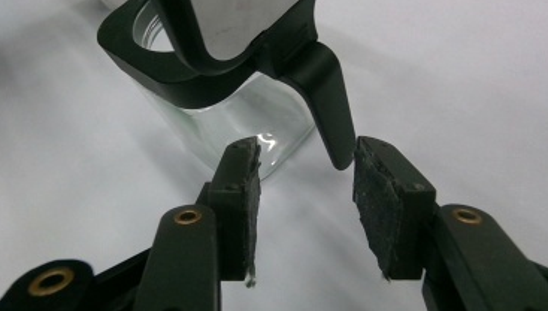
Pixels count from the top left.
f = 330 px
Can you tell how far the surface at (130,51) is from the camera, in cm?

12 cm.

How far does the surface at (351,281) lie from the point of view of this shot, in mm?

137 mm.

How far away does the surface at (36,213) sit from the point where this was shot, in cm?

20 cm.

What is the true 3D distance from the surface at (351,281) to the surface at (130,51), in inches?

5 in.

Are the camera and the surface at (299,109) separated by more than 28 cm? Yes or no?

No.

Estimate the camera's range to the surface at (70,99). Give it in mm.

253 mm.

